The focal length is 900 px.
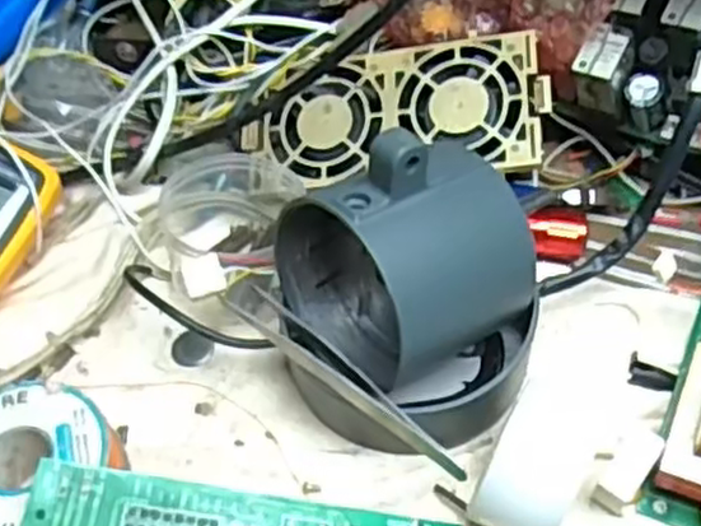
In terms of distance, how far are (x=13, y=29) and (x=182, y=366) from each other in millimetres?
213

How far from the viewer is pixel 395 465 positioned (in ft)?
1.200

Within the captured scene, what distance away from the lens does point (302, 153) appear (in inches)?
16.98

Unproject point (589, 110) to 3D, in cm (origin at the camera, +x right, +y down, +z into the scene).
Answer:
(11.6, -7.4, 43.3)

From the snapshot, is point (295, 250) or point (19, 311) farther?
point (19, 311)

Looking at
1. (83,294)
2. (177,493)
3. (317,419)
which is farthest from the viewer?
(83,294)

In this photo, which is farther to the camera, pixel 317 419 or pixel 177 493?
pixel 317 419

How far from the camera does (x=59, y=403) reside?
1.171 ft

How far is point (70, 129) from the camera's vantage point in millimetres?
477

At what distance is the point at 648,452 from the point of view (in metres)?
0.344

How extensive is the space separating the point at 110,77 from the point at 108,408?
190mm

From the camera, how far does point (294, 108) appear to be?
437 mm

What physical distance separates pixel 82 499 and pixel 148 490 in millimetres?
23

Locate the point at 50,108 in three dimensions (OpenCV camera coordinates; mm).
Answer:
(-164, -84, 491)

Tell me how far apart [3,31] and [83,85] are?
0.158ft

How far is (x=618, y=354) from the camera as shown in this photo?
0.393 m

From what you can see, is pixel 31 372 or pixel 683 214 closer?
pixel 31 372

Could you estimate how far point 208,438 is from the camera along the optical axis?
1.249ft

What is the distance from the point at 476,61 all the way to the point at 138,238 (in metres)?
0.177

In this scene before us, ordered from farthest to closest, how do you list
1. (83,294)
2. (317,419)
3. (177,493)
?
1. (83,294)
2. (317,419)
3. (177,493)

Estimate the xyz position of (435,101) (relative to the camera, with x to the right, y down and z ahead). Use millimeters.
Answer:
(39, -75, 415)

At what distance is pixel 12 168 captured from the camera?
0.407 m

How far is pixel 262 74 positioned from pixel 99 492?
214 millimetres
